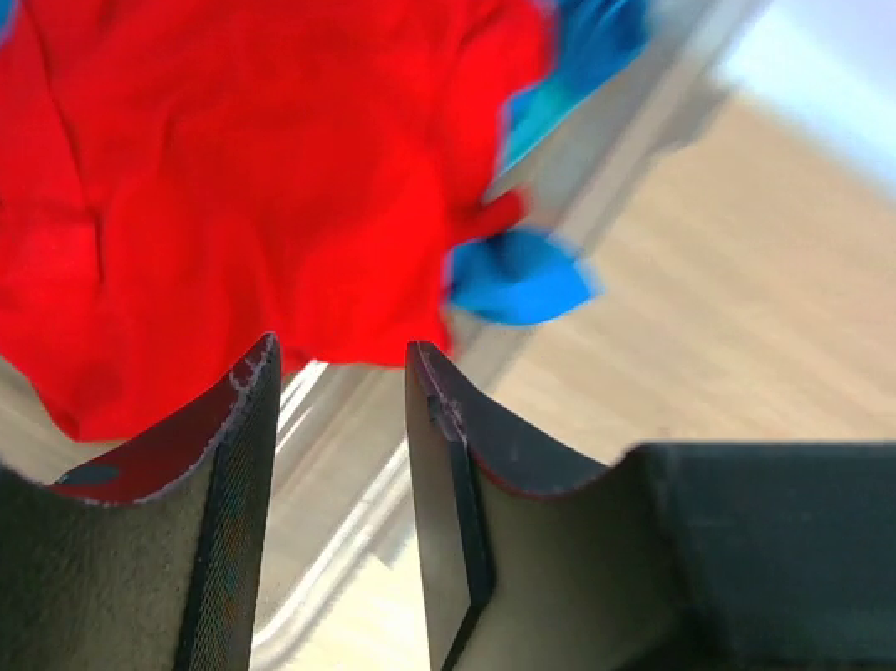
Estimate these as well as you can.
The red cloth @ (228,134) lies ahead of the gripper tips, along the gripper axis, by 13.6cm.
